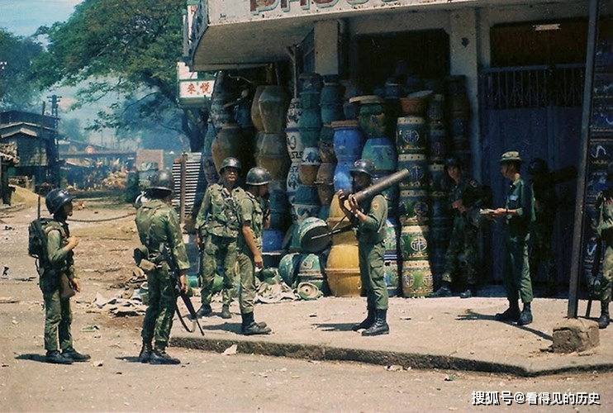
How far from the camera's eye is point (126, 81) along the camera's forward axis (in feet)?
184

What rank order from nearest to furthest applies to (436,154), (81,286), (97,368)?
(97,368) → (436,154) → (81,286)

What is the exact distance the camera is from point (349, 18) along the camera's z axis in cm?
1574

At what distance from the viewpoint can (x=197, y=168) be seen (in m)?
27.5

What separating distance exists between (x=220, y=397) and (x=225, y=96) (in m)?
13.4

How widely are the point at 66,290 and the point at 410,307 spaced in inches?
173

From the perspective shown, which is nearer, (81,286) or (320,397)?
(320,397)

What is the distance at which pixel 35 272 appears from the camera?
1961 cm

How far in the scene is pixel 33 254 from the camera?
10406 millimetres

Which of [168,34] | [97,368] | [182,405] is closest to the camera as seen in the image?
[182,405]

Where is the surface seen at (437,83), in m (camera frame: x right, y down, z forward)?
(1.64, -1.54, 14.42)

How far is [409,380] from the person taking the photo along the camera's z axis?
9555 mm

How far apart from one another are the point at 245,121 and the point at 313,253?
643cm

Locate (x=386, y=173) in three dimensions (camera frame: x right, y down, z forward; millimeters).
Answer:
(996, -408, 14367)

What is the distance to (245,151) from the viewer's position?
20.6 meters

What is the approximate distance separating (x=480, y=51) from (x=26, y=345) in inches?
264

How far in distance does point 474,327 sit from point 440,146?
3.53 meters

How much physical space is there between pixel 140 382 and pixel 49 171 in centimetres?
5746

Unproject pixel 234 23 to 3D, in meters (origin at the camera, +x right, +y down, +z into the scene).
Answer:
(-0.97, -2.47, 15.50)

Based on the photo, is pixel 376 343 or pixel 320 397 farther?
pixel 376 343

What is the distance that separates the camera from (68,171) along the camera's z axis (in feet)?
254

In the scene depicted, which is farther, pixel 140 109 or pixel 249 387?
pixel 140 109

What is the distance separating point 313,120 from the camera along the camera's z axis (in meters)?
16.2
